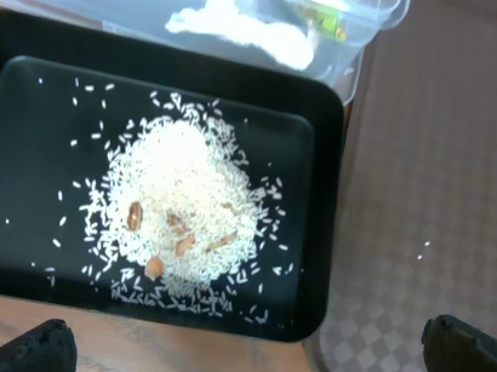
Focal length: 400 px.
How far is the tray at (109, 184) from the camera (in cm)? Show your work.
Physical span ≈ 19.0 cm
Opposite edges: (88, 308), (134, 41)
Apparent span = sqrt((134 - 88)^2 + (308 - 41)^2) = 271 px
Distance = focal length * physical span / apparent span = 400 * 19.0 / 271 = 28.0 cm
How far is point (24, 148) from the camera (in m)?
0.285
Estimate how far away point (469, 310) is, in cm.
30.1
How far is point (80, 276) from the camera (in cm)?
26.7
